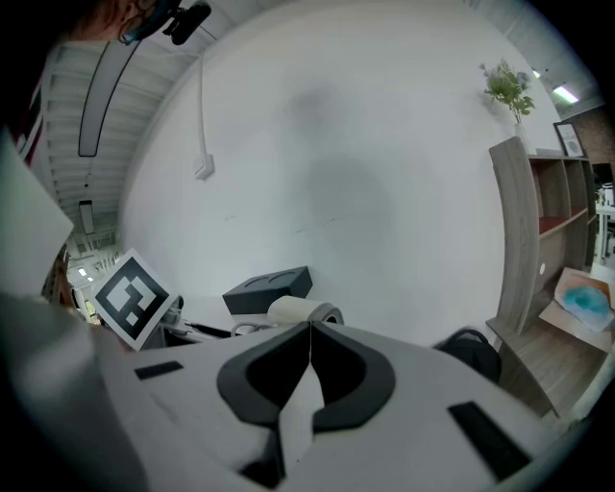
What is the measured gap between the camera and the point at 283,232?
0.46 meters

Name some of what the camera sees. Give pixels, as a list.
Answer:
- potted plant [506, 88]

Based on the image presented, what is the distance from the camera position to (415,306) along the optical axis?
37.9 cm

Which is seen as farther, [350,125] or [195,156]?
[195,156]

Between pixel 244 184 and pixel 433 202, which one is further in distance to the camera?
pixel 244 184

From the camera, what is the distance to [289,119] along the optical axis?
372 mm

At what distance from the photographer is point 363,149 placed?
1.112ft

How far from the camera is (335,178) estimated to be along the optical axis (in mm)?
378

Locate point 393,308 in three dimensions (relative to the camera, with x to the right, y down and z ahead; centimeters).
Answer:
(26.3, 19.4, 40.1)

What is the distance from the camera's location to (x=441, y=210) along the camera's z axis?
0.31 metres

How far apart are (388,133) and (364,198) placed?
7.96 inches

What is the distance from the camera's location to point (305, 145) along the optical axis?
0.38 metres

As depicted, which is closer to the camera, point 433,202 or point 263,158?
point 433,202

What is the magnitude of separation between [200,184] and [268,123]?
39.9cm

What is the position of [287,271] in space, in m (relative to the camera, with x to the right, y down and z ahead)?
(-0.070, 0.076, 0.453)

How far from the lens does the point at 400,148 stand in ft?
1.02

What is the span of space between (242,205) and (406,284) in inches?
23.57

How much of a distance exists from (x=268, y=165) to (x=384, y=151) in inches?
13.78
